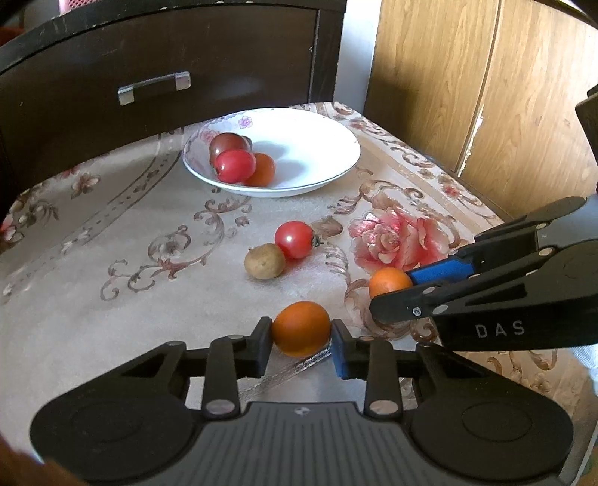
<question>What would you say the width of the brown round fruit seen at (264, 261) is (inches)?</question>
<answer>1.1 in</answer>
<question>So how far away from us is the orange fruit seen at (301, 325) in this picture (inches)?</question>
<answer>5.6 in</answer>
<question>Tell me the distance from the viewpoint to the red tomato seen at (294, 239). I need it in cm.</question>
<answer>19.9 cm</answer>
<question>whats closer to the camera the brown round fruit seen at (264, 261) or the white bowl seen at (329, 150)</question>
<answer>the brown round fruit</answer>
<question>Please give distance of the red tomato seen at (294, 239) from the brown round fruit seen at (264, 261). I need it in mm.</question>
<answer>28 mm</answer>
